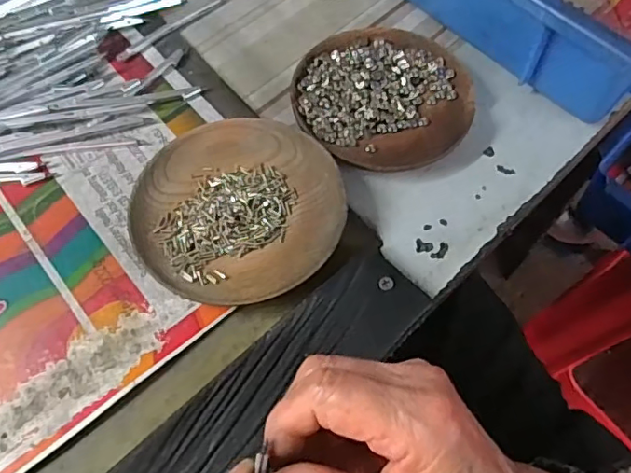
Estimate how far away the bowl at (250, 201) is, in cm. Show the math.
Edges: (127, 212), (347, 212)
Real span ≈ 12.5 cm
Span in pixels = 347 - 127 = 220 px
Focal length ≈ 550 px
Depth = focal length · real span / span in pixels = 550 · 12.5 / 220 = 31.2 cm
